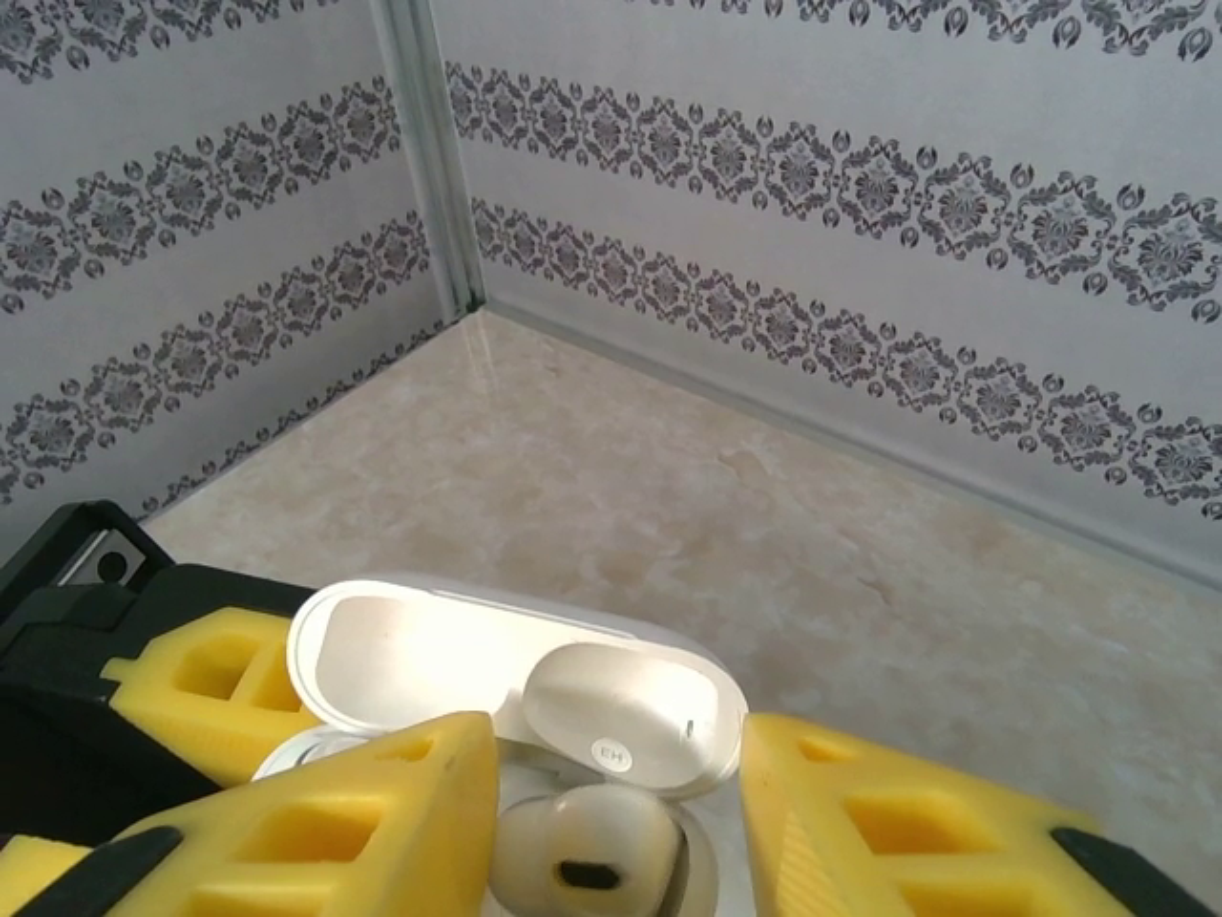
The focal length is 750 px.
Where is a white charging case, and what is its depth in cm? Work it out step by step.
Position in the image: (642, 707)
Opposite edges: (505, 738), (532, 601)
Span in pixels = sqrt((532 - 505)**2 + (738 - 601)**2) = 140 px
Physical span ~ 1.7 cm
Depth = focal length * physical span / span in pixels = 750 * 1.7 / 140 = 9.1 cm
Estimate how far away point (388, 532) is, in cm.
59.1
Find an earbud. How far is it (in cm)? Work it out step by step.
Position in the image: (587, 851)
Opposite edges: (495, 851), (711, 851)
Span in pixels = 711 - 495 = 216 px
Physical span ~ 2.6 cm
Depth = focal length * physical span / span in pixels = 750 * 2.6 / 216 = 9.0 cm
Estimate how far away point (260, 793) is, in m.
0.071
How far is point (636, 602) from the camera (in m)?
0.525
